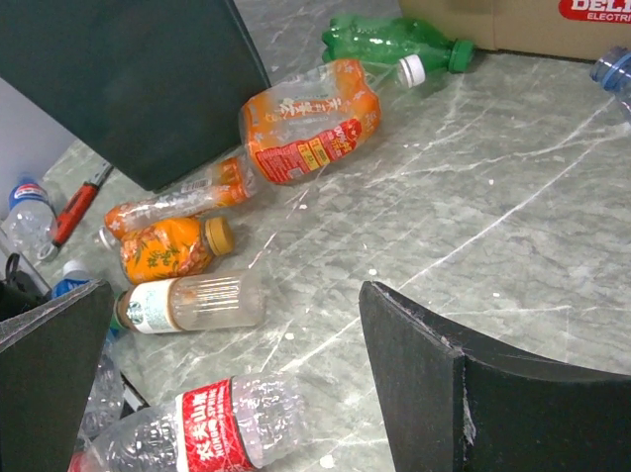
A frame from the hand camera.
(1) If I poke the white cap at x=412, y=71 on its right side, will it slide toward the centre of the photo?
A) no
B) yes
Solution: B) yes
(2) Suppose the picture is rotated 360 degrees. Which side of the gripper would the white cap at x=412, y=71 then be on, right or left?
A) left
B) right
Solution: B) right
